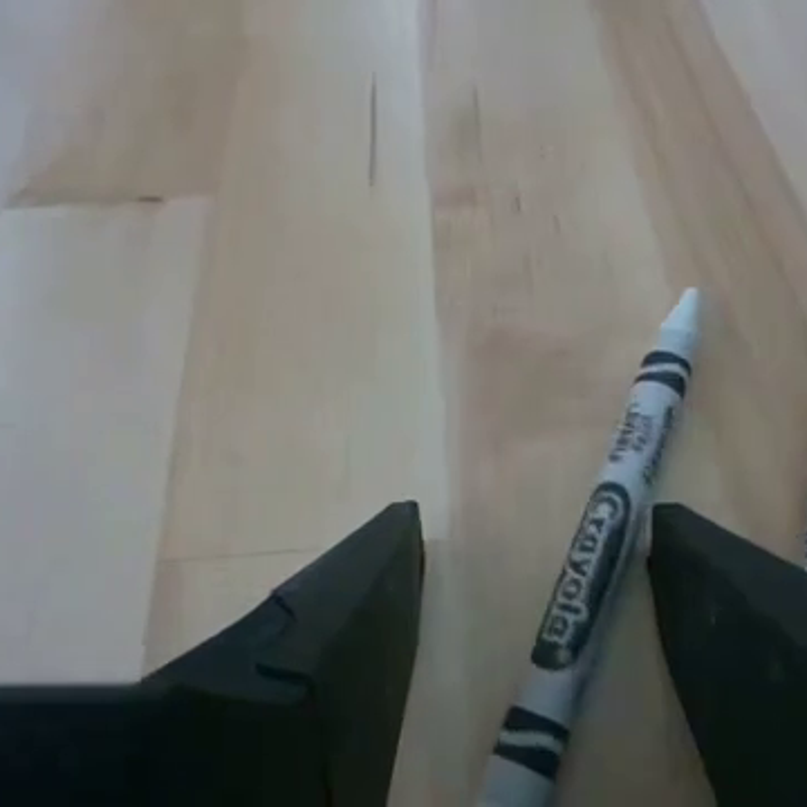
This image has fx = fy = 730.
the white crayon @ 521,772 depth from viewpoint (millimetres) = 93
EE-frame vertical error the white crayon @ 521,772 (millimetres; use signs: + is up) = -20
